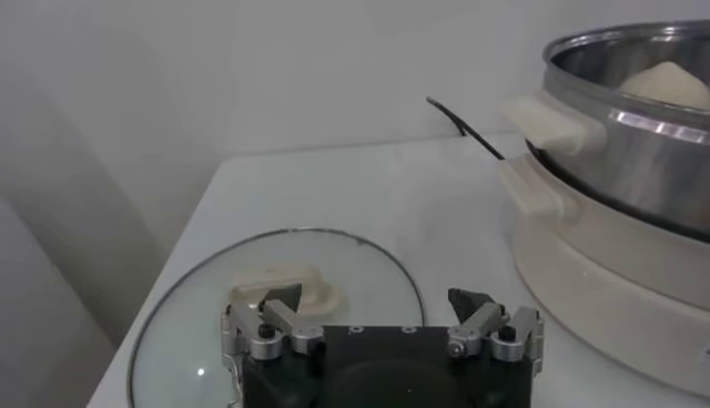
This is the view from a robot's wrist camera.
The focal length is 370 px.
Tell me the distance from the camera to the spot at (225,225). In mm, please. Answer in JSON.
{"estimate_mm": 513}
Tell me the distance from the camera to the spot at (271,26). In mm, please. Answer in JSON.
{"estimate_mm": 563}
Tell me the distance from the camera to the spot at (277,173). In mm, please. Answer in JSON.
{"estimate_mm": 619}
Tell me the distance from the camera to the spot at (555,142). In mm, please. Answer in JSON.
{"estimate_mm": 254}
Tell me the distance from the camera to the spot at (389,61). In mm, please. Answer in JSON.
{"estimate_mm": 606}
